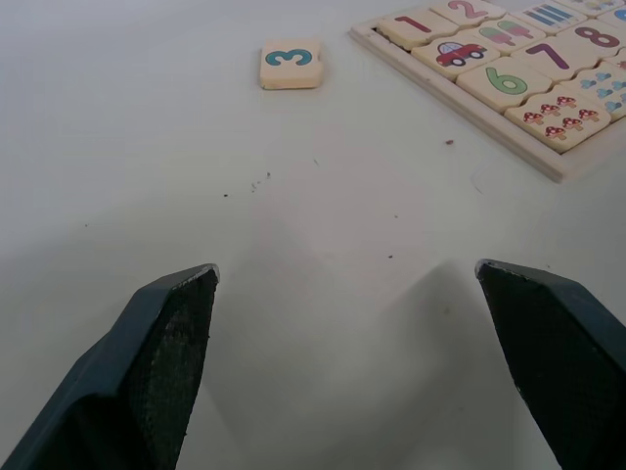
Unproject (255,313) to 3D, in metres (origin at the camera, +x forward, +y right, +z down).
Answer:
(0.104, -0.015, 0.021)

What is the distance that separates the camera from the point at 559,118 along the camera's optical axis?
0.155 m

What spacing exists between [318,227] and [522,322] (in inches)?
2.47

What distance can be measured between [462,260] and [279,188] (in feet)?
0.207

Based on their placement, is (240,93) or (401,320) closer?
(401,320)

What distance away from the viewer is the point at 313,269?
11.3 centimetres

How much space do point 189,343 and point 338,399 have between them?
1.50 inches

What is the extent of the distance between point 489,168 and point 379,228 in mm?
53

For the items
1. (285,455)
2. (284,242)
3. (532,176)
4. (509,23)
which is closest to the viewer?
(285,455)

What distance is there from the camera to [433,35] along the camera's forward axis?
0.629ft

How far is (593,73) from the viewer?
6.90 inches

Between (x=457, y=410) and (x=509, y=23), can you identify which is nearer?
(x=457, y=410)

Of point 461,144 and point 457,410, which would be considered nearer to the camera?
point 457,410

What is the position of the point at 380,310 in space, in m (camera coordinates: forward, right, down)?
(0.105, 0.018, 0.020)

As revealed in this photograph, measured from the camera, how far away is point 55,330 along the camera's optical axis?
9.9 cm

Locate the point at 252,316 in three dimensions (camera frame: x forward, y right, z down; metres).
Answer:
(0.103, -0.016, 0.022)

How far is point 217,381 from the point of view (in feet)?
0.304

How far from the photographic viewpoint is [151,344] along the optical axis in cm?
6.3

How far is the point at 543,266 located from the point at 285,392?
0.278 ft

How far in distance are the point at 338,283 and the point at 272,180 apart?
0.148 feet

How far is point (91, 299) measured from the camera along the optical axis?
10.4 centimetres

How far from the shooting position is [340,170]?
137 millimetres

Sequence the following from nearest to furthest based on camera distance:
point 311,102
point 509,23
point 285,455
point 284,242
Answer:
point 285,455
point 284,242
point 311,102
point 509,23
